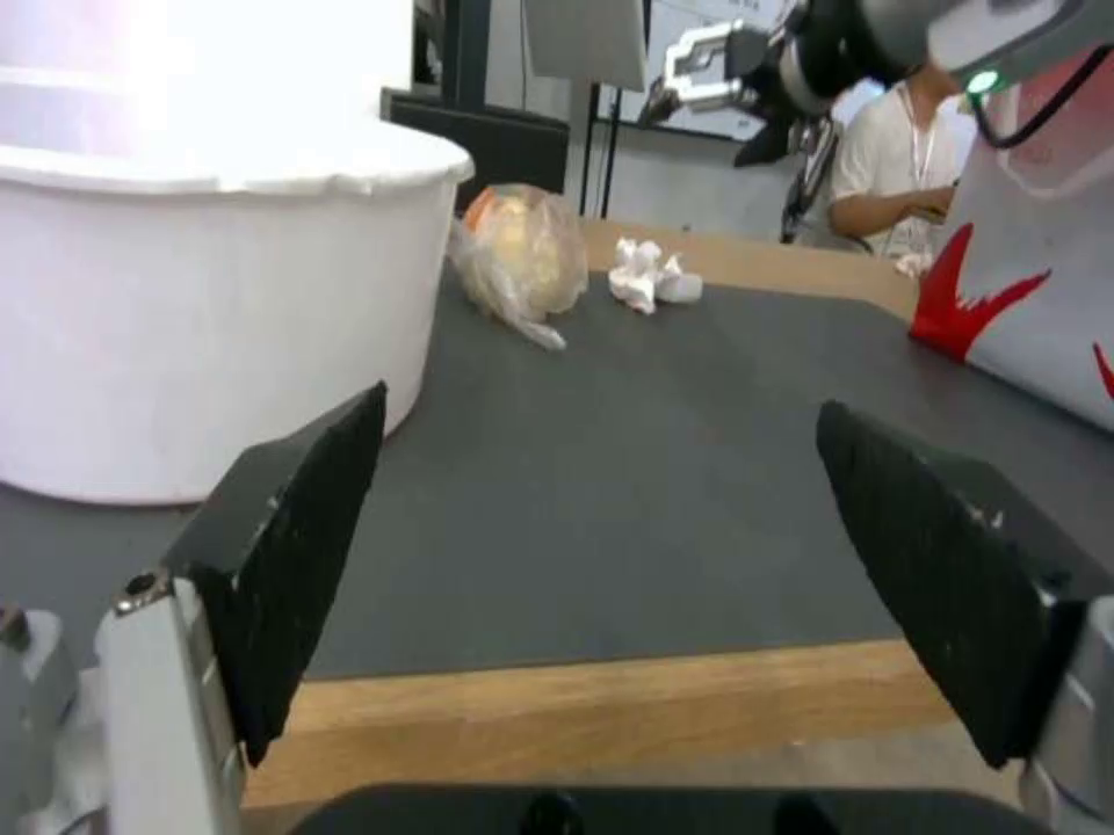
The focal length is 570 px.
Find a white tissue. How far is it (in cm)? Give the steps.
Position in the image: (636, 280)
Edge pixels: (616, 259), (690, 303)
Size in pixels = sqrt((690 - 616)^2 + (303 - 259)^2) = 86 px
True size ≈ 7.3 cm
Depth = focal length * true size / size in pixels = 570 * 7.3 / 86 = 48.4 cm
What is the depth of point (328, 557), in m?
0.101
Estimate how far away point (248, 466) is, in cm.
9.2
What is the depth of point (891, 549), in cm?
10.0
